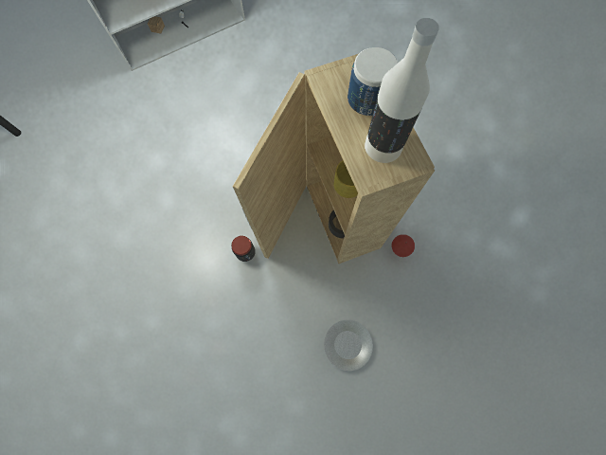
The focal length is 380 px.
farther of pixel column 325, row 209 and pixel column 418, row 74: pixel column 325, row 209
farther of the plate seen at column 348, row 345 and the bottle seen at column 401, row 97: the plate
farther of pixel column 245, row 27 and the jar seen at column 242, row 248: pixel column 245, row 27
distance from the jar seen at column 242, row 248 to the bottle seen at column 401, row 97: 0.79 m
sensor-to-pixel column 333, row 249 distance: 1.31 m
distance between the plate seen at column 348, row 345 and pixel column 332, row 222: 0.40 m
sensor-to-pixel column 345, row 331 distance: 1.24 m
